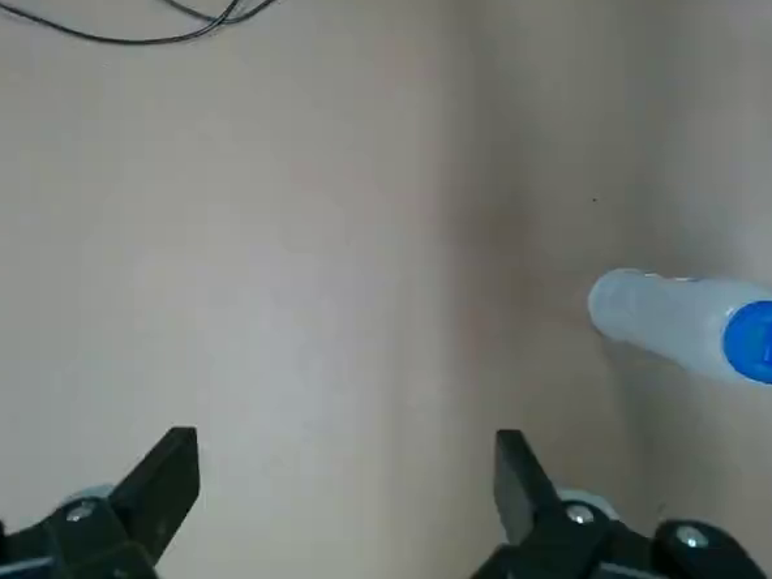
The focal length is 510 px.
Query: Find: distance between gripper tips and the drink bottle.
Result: 15.3 in
